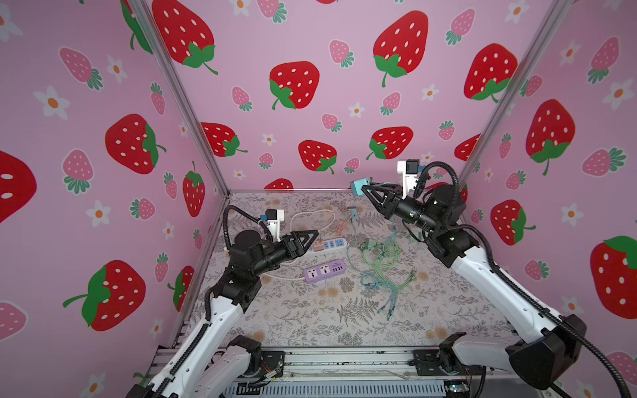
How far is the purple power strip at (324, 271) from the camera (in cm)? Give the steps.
Endpoints: (303, 277), (345, 265)
Actual span ≈ 16.6 cm
Span in the image = √((345 - 303)² + (277 - 265)²) = 44 px
Focal length ≈ 240 px
Depth = focal length · actual span / span in the image = 240 · 16.6 / 44 = 90.5 cm
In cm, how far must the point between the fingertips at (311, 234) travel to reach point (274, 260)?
13.6
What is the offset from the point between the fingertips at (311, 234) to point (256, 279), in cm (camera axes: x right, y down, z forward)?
-11.7, 9.1, -14.0
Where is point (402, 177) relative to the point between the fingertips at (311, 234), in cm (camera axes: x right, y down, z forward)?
22.2, -14.5, -13.5
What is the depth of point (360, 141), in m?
1.073
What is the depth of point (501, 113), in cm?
93.0
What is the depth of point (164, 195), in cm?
82.7
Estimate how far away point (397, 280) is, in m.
0.933
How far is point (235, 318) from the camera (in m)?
0.515
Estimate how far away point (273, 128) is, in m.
1.010
